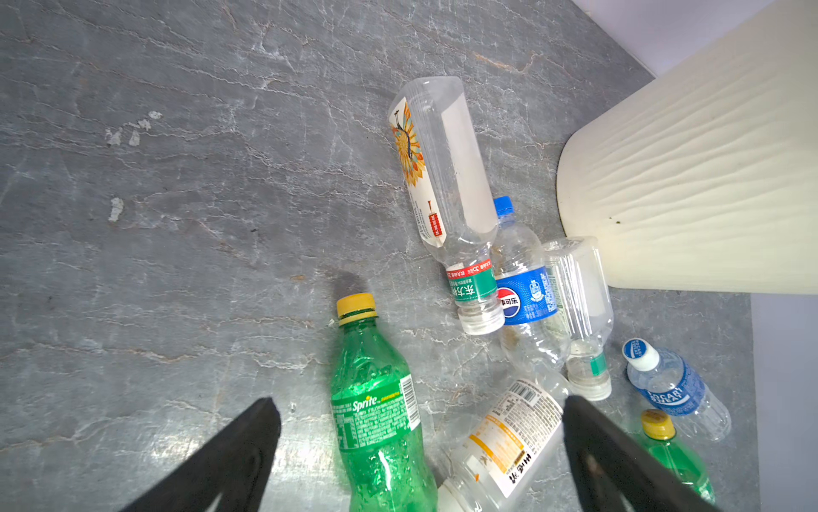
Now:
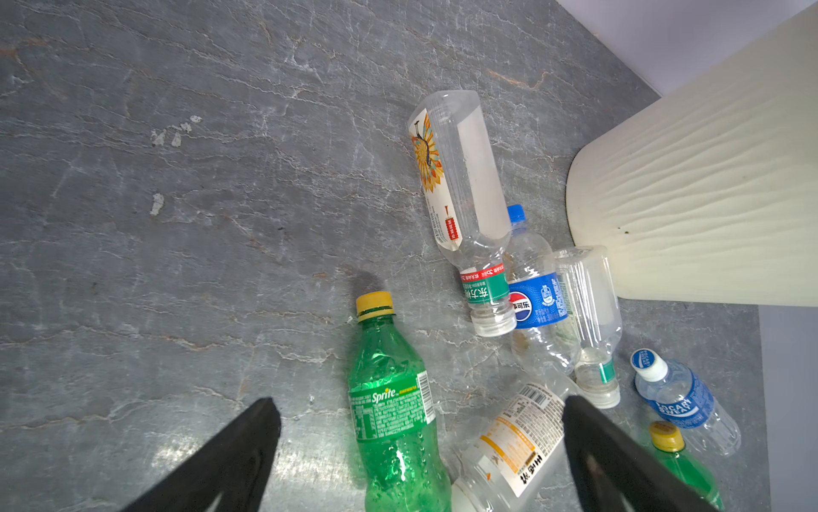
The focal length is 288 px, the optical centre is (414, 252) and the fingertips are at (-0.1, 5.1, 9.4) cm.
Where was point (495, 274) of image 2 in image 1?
[482, 271]
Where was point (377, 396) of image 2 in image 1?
[358, 404]
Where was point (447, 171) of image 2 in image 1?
[430, 164]
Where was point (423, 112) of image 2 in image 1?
[403, 101]
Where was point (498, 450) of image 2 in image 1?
[486, 450]
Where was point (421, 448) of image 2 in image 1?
[405, 456]
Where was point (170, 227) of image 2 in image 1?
[132, 233]
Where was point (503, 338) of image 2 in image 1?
[491, 334]
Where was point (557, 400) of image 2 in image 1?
[547, 397]
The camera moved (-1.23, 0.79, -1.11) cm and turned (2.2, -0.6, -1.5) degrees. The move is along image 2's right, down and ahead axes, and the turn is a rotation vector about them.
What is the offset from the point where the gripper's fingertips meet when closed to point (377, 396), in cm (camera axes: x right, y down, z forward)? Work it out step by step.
Same point in image 1: (358, 404)
Lens distortion: small
Corrected for the turn = (358, 404) rotated by (-2.2, 0.6, 1.5) degrees = (356, 417)
Shift in x = 356 - 377 = -21 px
Pixels from centre = 356 - 414 = -58 px
Depth = (focal length * move right - pixels from centre * move ahead) / shift = (288 * (-1.23) - (-58) * (-1.11)) / (-21) = (-354.24 - 64.38) / (-21) = -418.62 / (-21) = 19.9 cm
Right of the camera: about -2.6 cm
Down from the camera: about 9.3 cm
Offset = (right, down, depth) - fingertips = (-2.6, 9.3, 19.9) - (-0.1, 5.1, 9.4) = (-2.5, 4.2, 10.5) cm
Would the fingertips close on that exact spot? no
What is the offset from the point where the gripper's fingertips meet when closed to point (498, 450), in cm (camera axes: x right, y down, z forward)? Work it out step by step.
Same point in image 1: (486, 450)
Lens distortion: small
Corrected for the turn = (486, 450) rotated by (-2.2, 0.6, 1.5) degrees = (486, 469)
Shift in y = 469 - 450 = 19 px
Pixels from centre = 469 - 252 = 217 px
Depth = (focal length * move down - pixels from centre * move ahead) / shift = (288 * 0.79 - 217 * (-1.11)) / 19 = (227.52 - (-240.87)) / 19 = 468.39 / 19 = 24.7 cm
Right of the camera: about 7.2 cm
Down from the camera: about 15.9 cm
Offset = (right, down, depth) - fingertips = (7.2, 15.9, 24.7) - (-0.1, 5.1, 9.4) = (7.3, 10.8, 15.3) cm
Would the fingertips close on that exact spot? no
